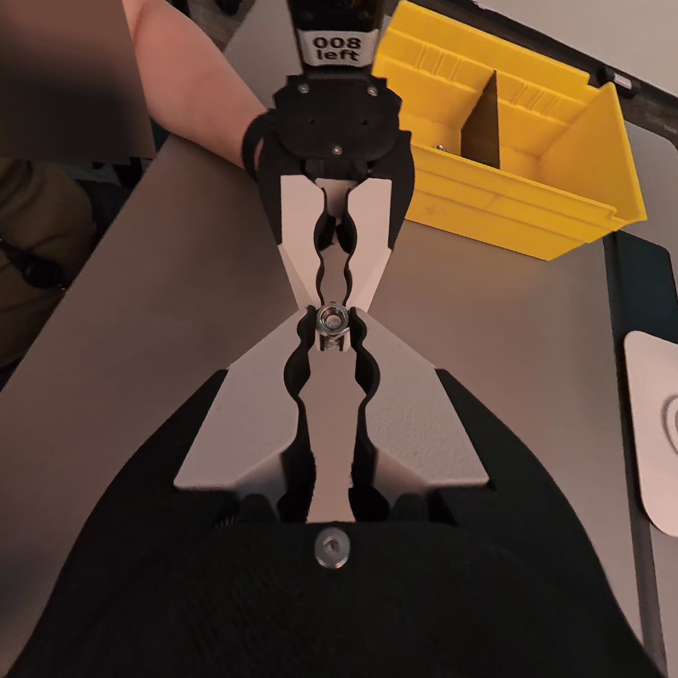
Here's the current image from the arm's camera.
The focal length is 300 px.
what is distance of pixel [654, 109] to the camera
Roughly is fine. Answer in a sentence.
Answer: Pixel [654, 109] sits about 85 inches away.
What's the 3D distance pixel [354, 528] to pixel [654, 109]? Roughly is fine. Tell me briefly.
Answer: Roughly 137 inches.
Depth ordering question: pixel [57, 324] in front of pixel [296, 352] relative to the camera? Write 1 for yes and 0 for no.
Answer: 0
At what distance from the camera does pixel [113, 250] appear? Roughly is fine. Tell me briefly.
Answer: 11 inches from the camera.
Does pixel [124, 609] appear closer to the camera than pixel [589, 259] in this picture? Write 1 for yes and 0 for no.
Answer: 1
How distant is pixel [589, 259] from pixel [57, 324]? Roughly is fine. Tell me briefly.
Answer: roughly 24 inches
